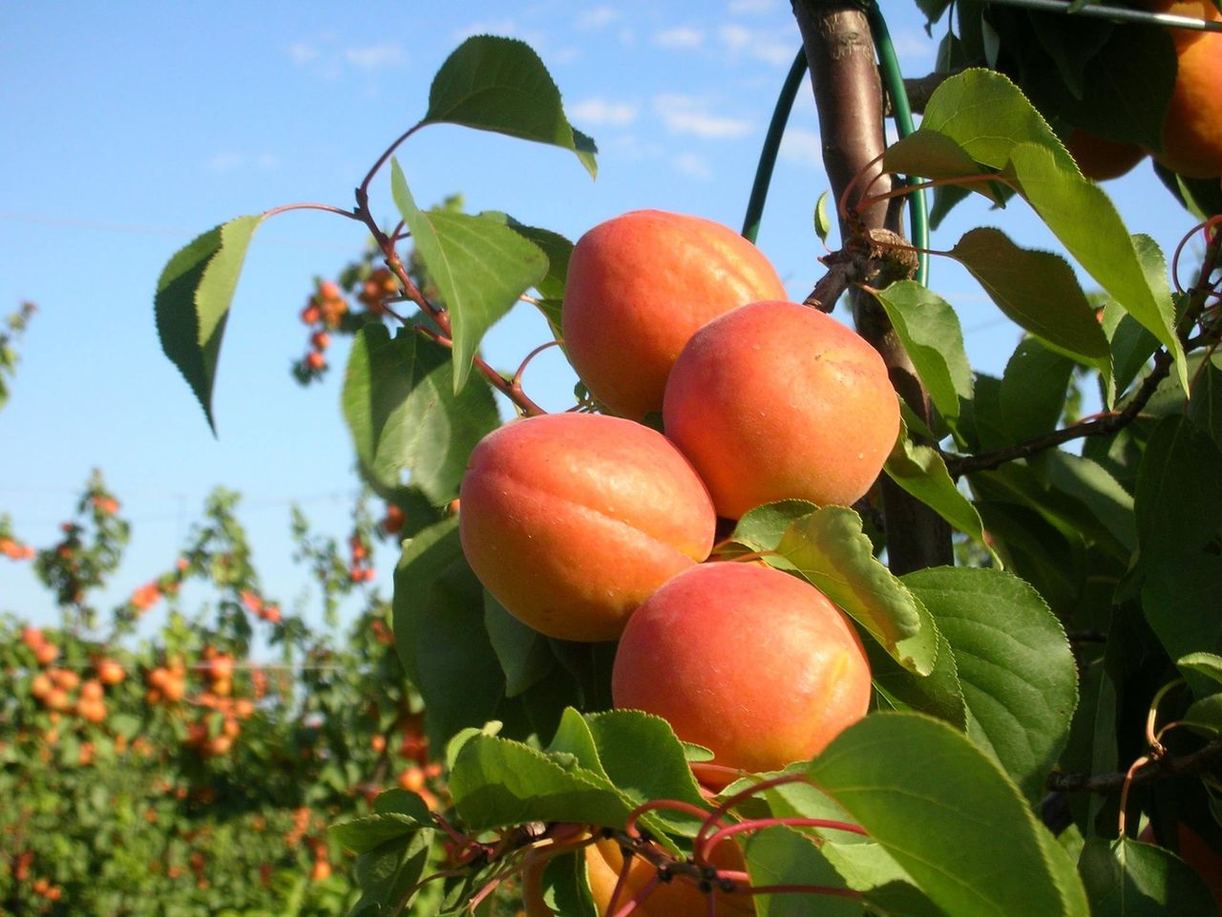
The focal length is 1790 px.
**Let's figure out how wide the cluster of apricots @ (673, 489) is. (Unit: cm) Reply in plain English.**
8.4 cm, roughly.

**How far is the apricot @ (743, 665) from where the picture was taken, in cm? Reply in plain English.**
Roughly 32.6 cm from the viewpoint.

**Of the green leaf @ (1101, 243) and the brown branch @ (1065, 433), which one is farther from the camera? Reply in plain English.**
My answer is the brown branch.

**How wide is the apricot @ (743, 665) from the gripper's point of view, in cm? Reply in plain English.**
My estimate is 4.6 cm.

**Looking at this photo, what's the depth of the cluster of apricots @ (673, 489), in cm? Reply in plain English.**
Close to 35.5 cm.

